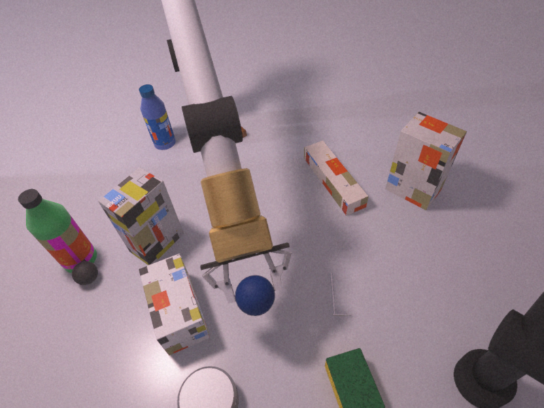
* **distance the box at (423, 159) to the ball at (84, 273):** 63.1 cm
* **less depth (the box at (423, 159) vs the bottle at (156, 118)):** the box
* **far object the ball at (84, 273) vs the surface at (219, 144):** the ball at (84, 273)
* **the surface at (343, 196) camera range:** 77.3 cm
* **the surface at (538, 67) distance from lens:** 106.2 cm
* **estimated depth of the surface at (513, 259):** 71.1 cm
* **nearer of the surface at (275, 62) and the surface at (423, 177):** the surface at (423, 177)
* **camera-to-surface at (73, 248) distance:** 69.0 cm
